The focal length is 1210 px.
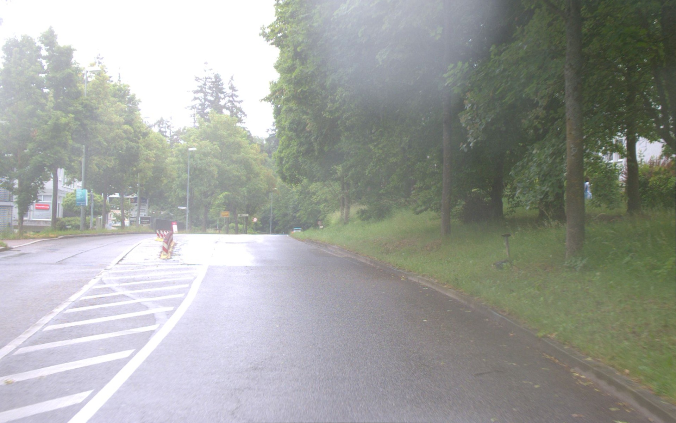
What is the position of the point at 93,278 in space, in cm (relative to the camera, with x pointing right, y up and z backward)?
(-407, -118, -2025)

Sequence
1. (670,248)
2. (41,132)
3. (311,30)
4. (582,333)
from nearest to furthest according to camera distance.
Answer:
(582,333) → (670,248) → (311,30) → (41,132)

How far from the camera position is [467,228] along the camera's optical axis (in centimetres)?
3168

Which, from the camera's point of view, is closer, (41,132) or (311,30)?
(311,30)

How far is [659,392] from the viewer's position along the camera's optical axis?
8523mm

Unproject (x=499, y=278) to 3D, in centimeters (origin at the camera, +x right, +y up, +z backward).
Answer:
(243, -105, -1792)

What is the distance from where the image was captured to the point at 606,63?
19.9 metres

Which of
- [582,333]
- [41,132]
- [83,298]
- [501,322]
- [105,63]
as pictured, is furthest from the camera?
[105,63]

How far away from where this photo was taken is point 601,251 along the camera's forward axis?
17.9 metres

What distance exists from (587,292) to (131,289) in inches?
278

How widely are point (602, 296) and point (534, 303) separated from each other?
970 mm

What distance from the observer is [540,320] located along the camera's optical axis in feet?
42.1

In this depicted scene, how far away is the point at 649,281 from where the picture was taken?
1463 cm

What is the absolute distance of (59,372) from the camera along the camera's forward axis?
9.67 m

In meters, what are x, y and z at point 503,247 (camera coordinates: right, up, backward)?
(3.29, -0.79, -23.66)

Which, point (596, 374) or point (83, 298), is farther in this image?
point (83, 298)

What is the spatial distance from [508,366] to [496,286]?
6.10 metres

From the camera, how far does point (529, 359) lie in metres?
11.0

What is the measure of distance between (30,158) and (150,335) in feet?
126

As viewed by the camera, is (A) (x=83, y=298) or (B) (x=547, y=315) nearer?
(B) (x=547, y=315)

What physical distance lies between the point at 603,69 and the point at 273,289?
7.84 metres

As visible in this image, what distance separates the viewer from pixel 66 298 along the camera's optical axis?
16327mm

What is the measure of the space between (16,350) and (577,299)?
6586 millimetres
